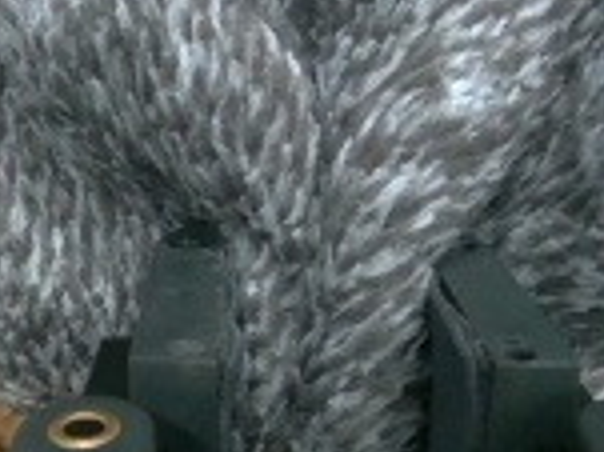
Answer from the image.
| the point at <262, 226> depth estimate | 0.094 m. |
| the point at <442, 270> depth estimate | 0.092 m. |
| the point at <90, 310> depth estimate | 0.096 m. |
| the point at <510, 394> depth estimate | 0.076 m. |
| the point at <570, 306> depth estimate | 0.100 m. |
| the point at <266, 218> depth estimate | 0.093 m. |
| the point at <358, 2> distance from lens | 0.096 m. |
